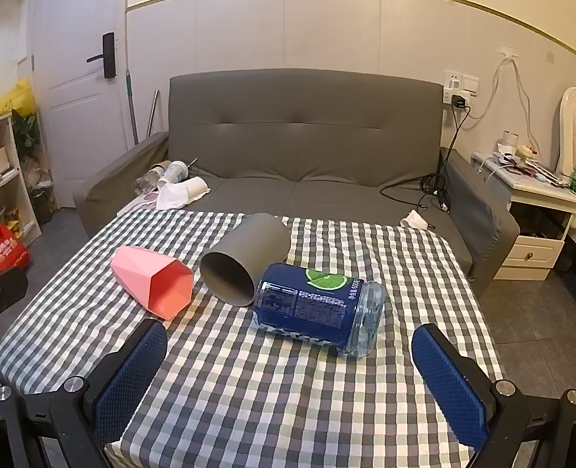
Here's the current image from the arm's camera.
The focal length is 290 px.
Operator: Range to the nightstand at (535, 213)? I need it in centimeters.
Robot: 91.6 centimetres
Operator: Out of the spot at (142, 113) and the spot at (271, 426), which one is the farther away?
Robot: the spot at (142, 113)
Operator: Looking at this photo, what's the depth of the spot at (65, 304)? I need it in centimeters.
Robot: 29.5 centimetres
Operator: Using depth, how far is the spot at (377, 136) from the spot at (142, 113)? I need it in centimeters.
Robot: 112.8 centimetres
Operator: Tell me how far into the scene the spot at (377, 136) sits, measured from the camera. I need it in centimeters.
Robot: 106.9 centimetres
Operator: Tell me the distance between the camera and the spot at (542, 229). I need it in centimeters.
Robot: 94.6 centimetres
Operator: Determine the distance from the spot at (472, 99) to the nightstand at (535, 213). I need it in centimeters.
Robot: 56.9 centimetres
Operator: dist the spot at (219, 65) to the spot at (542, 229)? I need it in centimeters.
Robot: 161.3 centimetres
